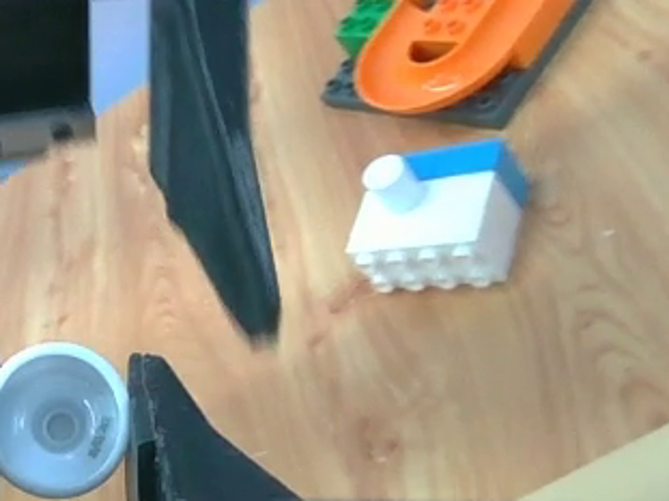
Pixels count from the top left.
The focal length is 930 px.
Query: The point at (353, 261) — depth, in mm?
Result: 493 mm.
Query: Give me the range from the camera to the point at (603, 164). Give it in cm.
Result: 45.3 cm.
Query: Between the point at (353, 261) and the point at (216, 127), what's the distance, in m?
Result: 0.298 m.
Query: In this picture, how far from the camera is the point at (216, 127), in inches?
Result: 7.8 in.
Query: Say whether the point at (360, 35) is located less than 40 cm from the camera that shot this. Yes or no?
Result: No.
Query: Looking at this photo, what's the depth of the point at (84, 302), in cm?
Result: 59.6 cm.
